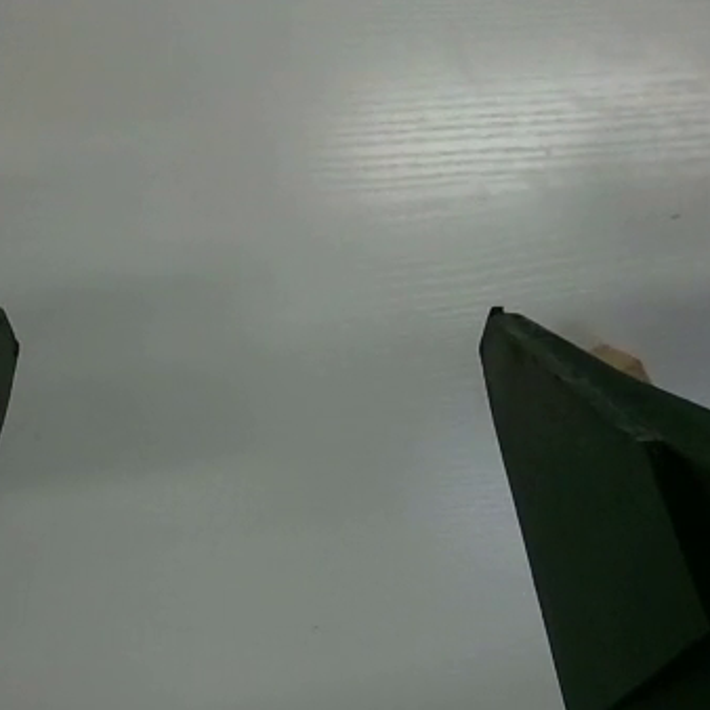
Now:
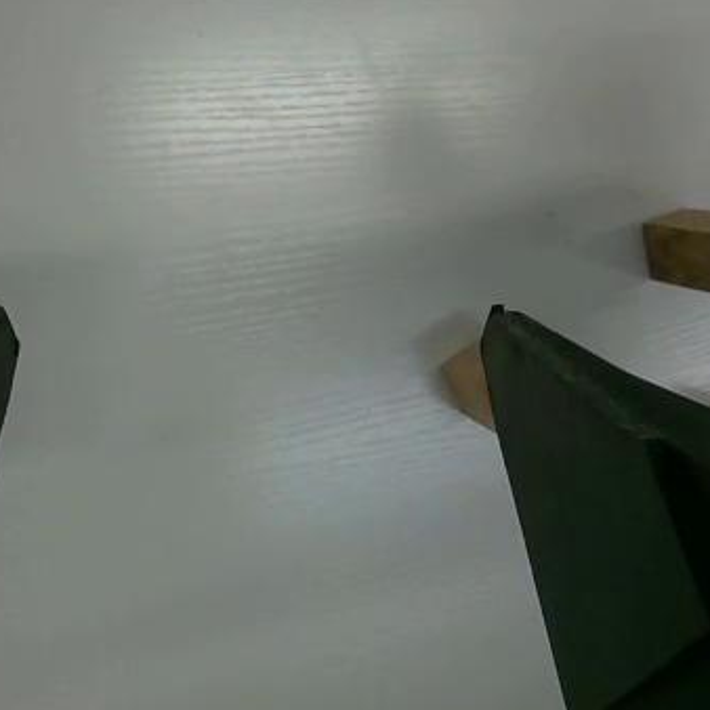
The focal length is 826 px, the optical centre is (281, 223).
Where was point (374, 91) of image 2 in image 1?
[464, 83]
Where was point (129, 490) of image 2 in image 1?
[205, 480]
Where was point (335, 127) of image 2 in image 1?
[419, 121]
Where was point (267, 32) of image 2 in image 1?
[346, 27]
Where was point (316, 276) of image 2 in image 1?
[400, 275]
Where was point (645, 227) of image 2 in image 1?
out of view
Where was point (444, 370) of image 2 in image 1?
hidden
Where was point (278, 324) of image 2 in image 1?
[359, 323]
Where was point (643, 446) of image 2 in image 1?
on the gripper
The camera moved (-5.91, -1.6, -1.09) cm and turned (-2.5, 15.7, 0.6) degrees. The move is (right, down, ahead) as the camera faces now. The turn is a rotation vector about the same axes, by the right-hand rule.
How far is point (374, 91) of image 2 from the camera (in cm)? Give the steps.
In image 1: (464, 83)
Lens distortion: small
With the camera's turn undone = (464, 83) rotated by (2.5, -15.7, -0.6) degrees = (234, 48)
Shift in x = 234 - 374 = -140 px
Pixels from centre = 234 - 281 = -47 px
Depth = (focal length · move right - pixels from centre · move ahead) / shift = (826 · (-5.91) - (-47) · (-1.09)) / (-140) = (-4881.66 - 51.23) / (-140) = -4932.89 / (-140) = 35.2 cm
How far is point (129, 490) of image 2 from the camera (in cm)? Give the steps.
In image 1: (205, 480)
Lens distortion: small
With the camera's turn undone = (205, 480) rotated by (2.5, -15.7, -0.6) degrees = (-30, 458)
Shift in x = -30 - 129 = -159 px
Pixels from centre = -30 - 281 = -311 px
Depth = (focal length · move right - pixels from centre · move ahead) / shift = (826 · (-5.91) - (-311) · (-1.09)) / (-159) = (-4881.66 - 338.99) / (-159) = -5220.65 / (-159) = 32.8 cm
